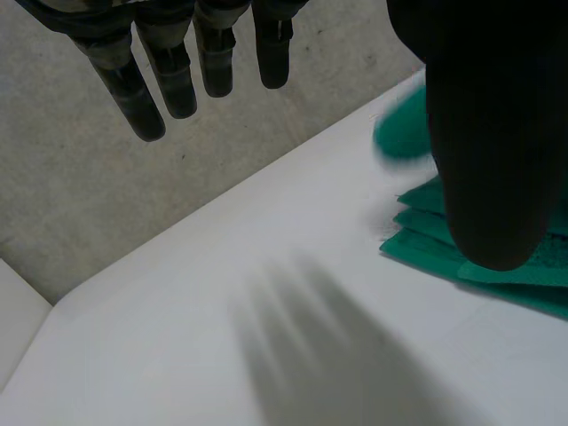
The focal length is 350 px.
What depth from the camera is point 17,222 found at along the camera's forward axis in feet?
1.968

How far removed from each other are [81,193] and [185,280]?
316 millimetres

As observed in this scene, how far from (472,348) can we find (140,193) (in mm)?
599

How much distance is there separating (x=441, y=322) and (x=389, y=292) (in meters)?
0.049

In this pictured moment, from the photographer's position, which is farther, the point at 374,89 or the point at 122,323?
the point at 374,89

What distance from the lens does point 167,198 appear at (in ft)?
2.179

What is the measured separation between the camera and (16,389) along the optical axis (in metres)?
0.432

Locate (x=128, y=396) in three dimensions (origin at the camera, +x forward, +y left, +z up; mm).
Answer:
(309, 140, -162)

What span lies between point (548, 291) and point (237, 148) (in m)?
0.565

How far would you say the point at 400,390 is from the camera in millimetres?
194

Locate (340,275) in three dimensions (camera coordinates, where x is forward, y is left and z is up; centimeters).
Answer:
(30.4, -4.8, -5.2)

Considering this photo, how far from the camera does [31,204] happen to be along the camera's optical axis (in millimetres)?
598

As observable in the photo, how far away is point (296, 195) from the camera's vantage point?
19.73 inches

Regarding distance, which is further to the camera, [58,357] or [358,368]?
[58,357]

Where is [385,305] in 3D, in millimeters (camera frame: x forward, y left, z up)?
(252, -73, -65)

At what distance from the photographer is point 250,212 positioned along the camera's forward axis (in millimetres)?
535

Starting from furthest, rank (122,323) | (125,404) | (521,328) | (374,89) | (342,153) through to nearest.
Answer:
1. (374,89)
2. (342,153)
3. (122,323)
4. (125,404)
5. (521,328)

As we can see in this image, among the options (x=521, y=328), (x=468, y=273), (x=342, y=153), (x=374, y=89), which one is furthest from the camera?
(x=374, y=89)

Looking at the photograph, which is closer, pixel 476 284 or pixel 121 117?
pixel 476 284

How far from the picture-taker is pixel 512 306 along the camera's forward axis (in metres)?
0.203

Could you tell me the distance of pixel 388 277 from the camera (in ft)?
0.900

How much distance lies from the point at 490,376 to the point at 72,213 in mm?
666

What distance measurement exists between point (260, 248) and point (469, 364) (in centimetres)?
26.9
